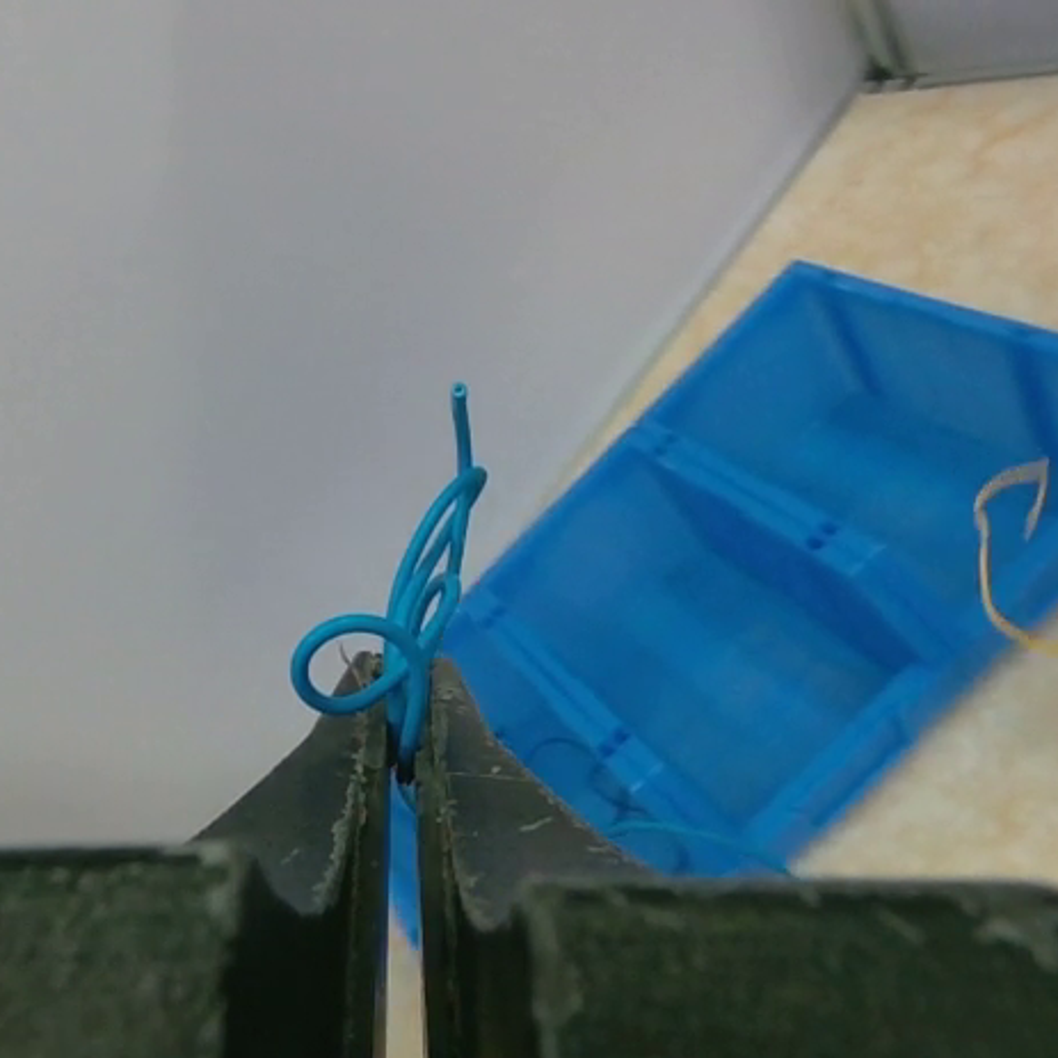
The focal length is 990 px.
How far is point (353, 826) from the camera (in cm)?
8.3
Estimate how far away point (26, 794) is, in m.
0.703
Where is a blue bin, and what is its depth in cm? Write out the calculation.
Location: (714, 640)
Edges: (656, 404), (952, 700)
Size in the image = √((952 - 656)² + (700 - 404)²) = 419 px
True size ≈ 24.7 cm
Depth = focal length · true size / size in the image = 990 · 24.7 / 419 = 58.4 cm
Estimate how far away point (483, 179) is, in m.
0.746
